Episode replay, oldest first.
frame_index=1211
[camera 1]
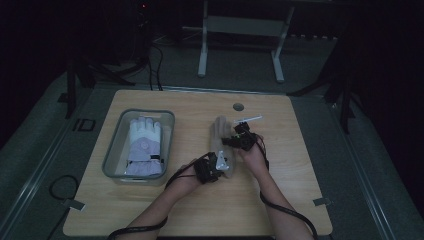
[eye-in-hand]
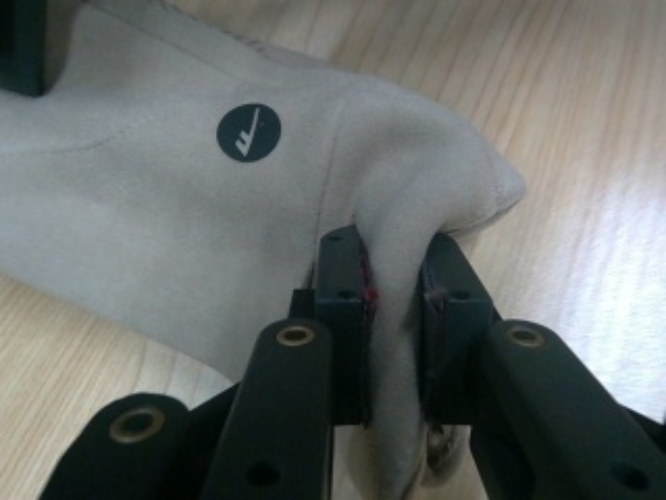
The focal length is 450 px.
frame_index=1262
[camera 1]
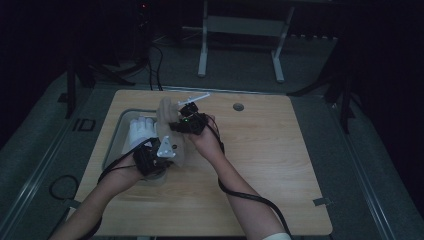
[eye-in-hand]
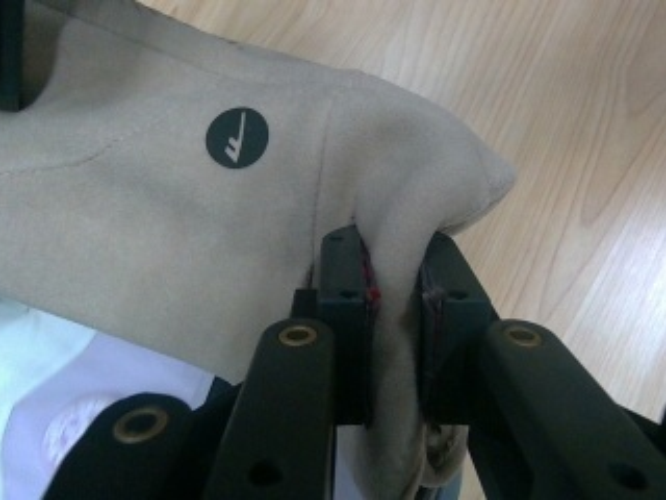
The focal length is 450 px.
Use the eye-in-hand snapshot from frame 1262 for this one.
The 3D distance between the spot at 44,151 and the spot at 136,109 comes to 1 inch.
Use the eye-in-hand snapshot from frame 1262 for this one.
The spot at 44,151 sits 5 inches from the camera.
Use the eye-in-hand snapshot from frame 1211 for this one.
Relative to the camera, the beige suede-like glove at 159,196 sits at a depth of 5 inches.
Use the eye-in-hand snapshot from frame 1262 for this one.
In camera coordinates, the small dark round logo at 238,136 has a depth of 5 inches.
